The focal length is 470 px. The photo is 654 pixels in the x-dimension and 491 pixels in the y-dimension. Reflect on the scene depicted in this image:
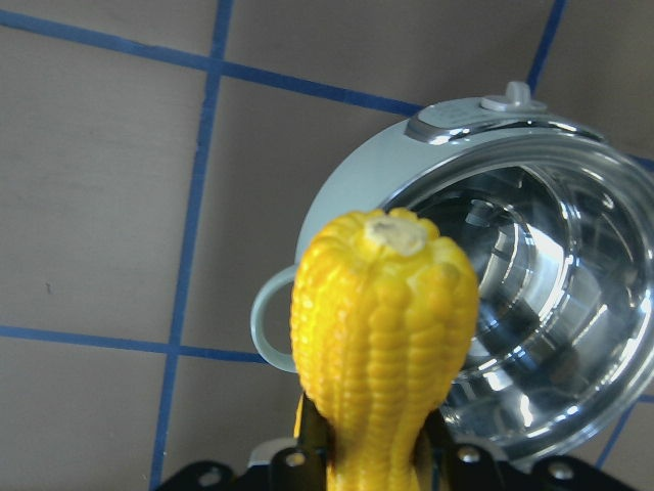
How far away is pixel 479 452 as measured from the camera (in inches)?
4.46

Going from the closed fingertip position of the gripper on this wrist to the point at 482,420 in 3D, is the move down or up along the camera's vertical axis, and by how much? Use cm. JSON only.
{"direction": "down", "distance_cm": 8.1}

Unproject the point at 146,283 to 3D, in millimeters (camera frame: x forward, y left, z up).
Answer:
(396, 155, -33)

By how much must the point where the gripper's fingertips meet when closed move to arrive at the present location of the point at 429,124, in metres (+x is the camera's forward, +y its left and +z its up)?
(0.150, -0.053, 0.138)

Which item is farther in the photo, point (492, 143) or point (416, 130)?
point (416, 130)

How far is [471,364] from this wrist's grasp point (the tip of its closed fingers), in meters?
0.266

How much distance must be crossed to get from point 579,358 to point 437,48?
26.1cm

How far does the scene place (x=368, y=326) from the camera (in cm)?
10.8

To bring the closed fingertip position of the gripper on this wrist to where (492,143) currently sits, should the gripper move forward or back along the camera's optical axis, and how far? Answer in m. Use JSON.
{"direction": "forward", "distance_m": 0.109}

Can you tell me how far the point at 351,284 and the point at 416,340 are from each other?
0.067 ft

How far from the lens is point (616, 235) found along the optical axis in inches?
13.00

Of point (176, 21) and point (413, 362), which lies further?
point (176, 21)

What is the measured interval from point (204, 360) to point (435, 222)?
0.781ft

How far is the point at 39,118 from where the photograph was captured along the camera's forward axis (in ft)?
1.123

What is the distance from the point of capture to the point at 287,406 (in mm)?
456

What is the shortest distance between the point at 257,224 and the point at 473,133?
0.613 ft

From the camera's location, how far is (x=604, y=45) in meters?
0.371

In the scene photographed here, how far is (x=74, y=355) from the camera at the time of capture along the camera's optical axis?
0.411 m

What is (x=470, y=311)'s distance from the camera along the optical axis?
0.117 m

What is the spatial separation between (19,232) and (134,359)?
5.52 inches

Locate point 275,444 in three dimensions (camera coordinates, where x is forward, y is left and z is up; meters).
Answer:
(0.121, 0.014, -0.051)

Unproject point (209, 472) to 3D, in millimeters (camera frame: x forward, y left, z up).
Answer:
(106, 27, -51)

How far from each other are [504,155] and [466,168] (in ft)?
0.073

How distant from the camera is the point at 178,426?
449mm

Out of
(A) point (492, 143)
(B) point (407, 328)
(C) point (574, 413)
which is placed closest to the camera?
(B) point (407, 328)

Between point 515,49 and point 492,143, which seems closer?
point 492,143

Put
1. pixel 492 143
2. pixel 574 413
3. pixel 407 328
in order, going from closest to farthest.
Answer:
pixel 407 328, pixel 492 143, pixel 574 413
